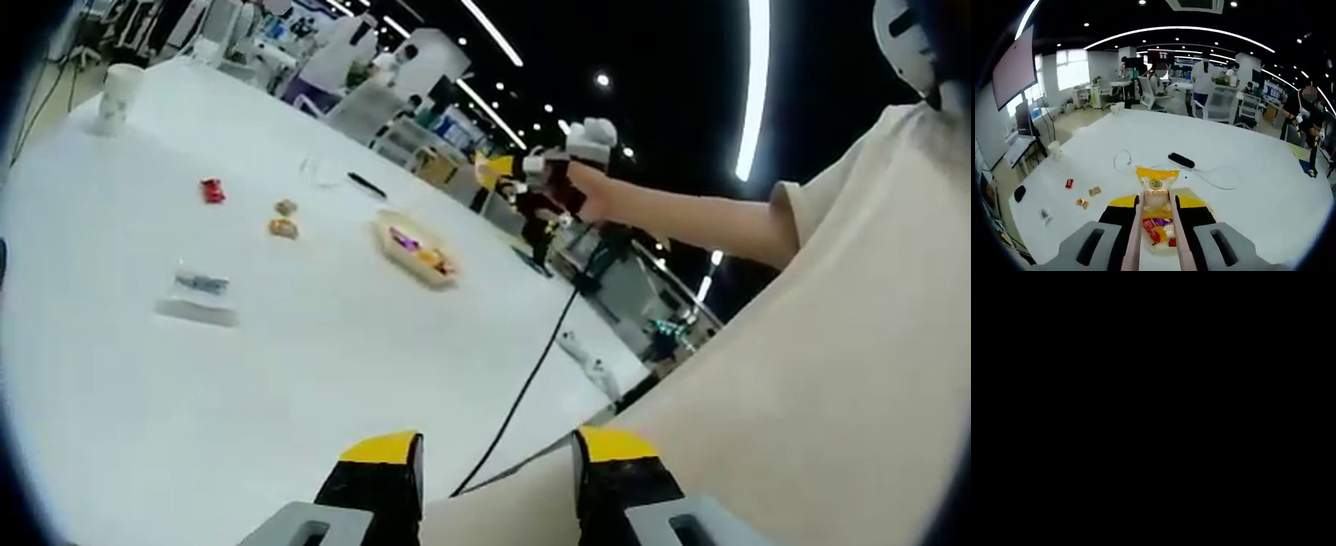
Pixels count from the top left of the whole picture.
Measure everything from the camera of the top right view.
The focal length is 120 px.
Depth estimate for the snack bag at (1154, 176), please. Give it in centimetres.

14.2 centimetres or so.

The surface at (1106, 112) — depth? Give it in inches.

Looks like 127.5 inches.

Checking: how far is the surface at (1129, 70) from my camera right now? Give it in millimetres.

It's 3414 millimetres away.

